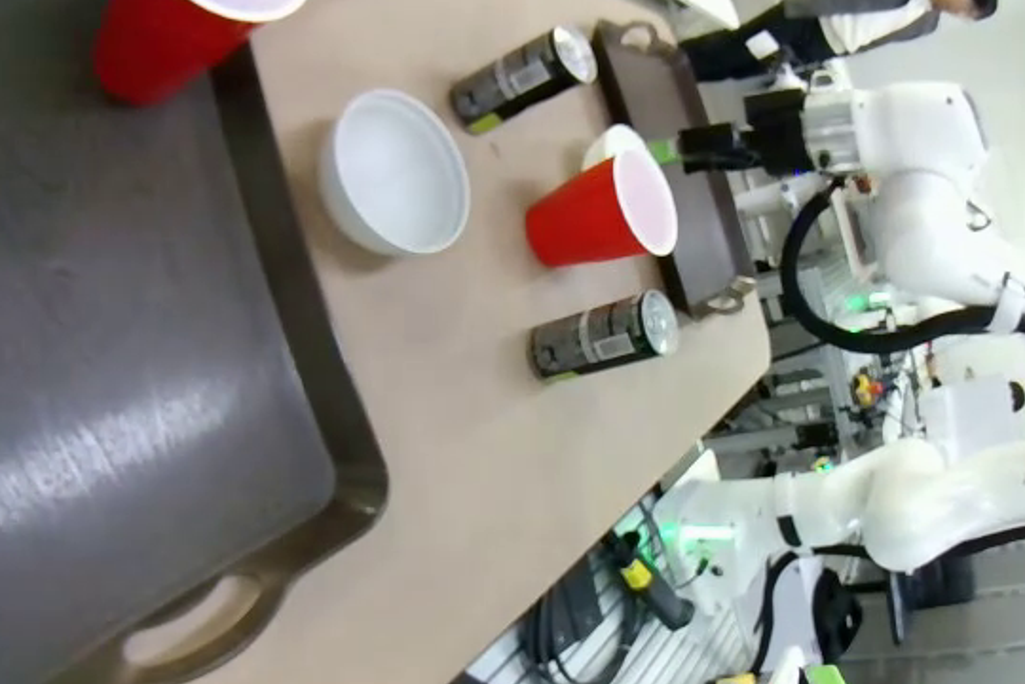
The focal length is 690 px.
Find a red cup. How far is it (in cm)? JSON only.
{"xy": [614, 213], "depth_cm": 52.0}
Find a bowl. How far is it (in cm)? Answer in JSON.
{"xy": [393, 177], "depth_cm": 44.7}
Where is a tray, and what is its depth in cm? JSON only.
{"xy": [179, 441], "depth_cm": 30.5}
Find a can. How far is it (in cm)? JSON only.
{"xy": [551, 63], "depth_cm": 46.2}
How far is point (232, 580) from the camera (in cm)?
32.0
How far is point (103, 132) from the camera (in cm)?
27.2
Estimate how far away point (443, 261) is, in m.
0.492
